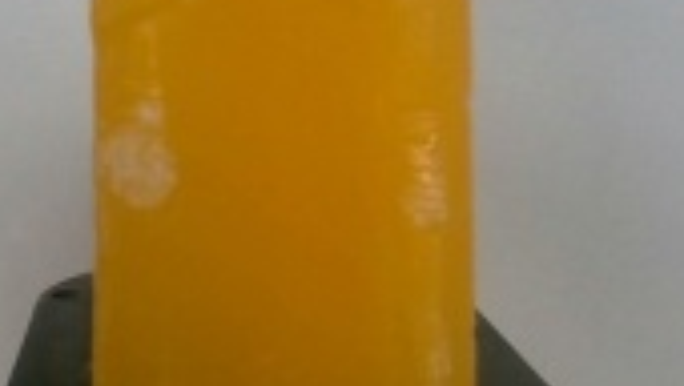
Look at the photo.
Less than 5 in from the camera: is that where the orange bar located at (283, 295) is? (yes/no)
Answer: Yes.
